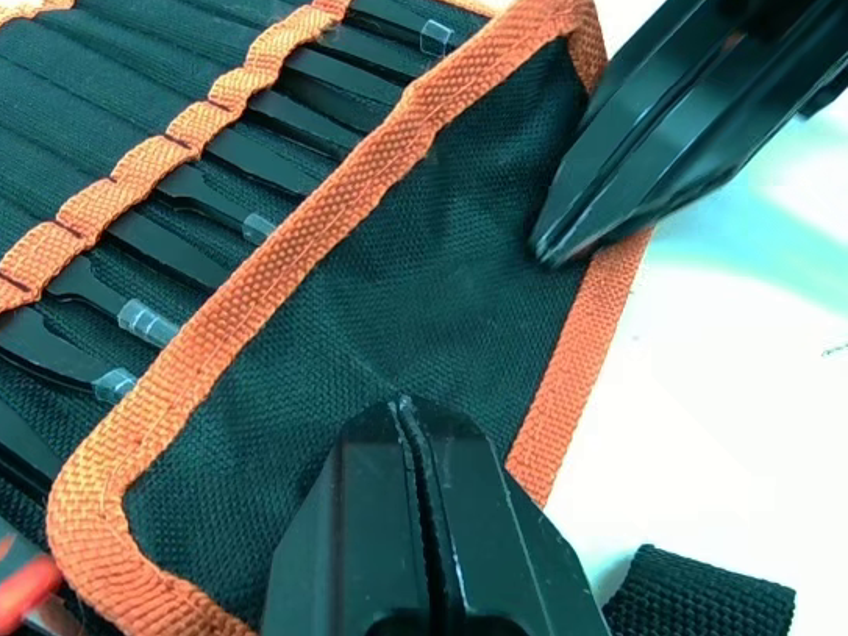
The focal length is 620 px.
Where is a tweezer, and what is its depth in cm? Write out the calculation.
Pixel: (728, 60)
Edges: (629, 41), (733, 174)
Apparent size = sqrt((733 - 629)^2 + (174 - 41)^2) = 169 px
Actual size ≈ 3.4 cm
Depth = focal length * actual size / apparent size = 620 * 3.4 / 169 = 12.5 cm
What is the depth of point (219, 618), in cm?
7.4
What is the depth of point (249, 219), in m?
0.117
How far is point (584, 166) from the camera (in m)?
0.122
